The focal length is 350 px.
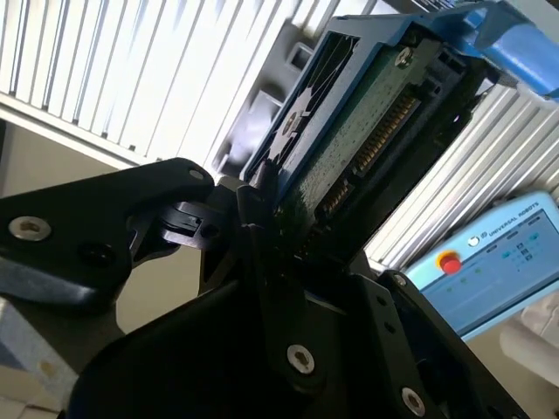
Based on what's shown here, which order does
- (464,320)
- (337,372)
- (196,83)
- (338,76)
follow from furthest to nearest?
(464,320) > (196,83) > (338,76) > (337,372)

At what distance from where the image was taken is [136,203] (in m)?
0.088

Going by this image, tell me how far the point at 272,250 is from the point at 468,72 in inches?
2.71

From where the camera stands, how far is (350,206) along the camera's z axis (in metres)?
0.104

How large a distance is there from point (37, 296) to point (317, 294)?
0.243 ft

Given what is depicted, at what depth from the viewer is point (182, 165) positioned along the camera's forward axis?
113 millimetres

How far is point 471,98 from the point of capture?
0.292 feet

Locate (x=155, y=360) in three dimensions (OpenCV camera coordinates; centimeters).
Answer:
(-2.2, 2.7, 6.1)

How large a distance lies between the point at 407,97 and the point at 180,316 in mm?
79

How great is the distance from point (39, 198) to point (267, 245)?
0.181 feet

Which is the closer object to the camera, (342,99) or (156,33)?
(342,99)

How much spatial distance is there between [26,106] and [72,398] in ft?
1.778

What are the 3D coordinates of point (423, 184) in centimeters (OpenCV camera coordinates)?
(21.8, -3.5, 51.8)

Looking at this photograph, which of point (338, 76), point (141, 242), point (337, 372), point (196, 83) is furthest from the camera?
point (196, 83)

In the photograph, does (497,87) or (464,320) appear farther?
(464,320)

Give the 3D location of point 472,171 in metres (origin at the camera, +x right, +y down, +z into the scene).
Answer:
(0.288, -0.053, 0.507)

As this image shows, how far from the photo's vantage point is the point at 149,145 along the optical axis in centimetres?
49.2

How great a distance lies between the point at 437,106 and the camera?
9.1 cm

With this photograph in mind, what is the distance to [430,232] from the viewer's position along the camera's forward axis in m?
0.560

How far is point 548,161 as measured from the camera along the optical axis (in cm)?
50.3

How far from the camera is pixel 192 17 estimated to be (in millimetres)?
411

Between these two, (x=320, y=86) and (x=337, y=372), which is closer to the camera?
(x=337, y=372)

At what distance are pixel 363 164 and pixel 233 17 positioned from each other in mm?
386
